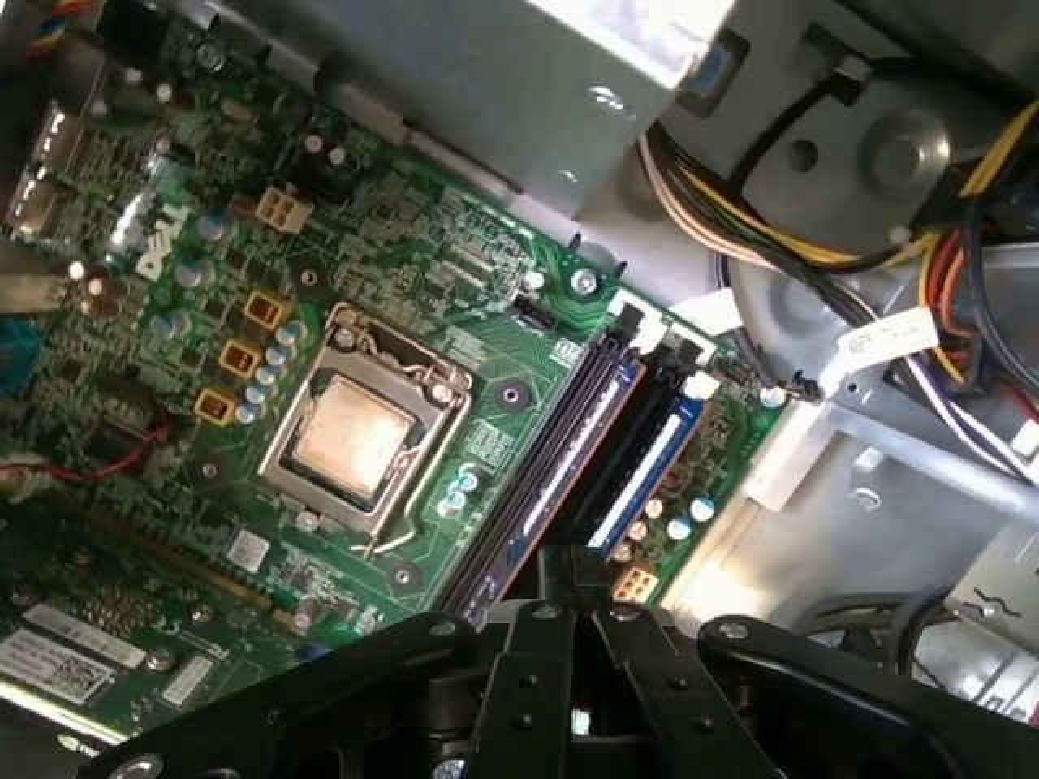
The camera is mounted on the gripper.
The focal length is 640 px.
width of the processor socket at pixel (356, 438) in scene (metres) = 0.051
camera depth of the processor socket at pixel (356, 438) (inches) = 8.3
